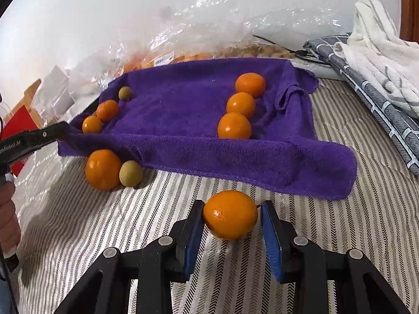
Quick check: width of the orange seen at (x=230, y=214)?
roughly 3.0 centimeters
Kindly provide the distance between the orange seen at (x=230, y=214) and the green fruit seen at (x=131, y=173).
roughly 10.9 centimeters
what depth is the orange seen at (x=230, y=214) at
roughly 10.0 centimeters
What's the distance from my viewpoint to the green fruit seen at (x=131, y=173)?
roughly 15.5 centimeters
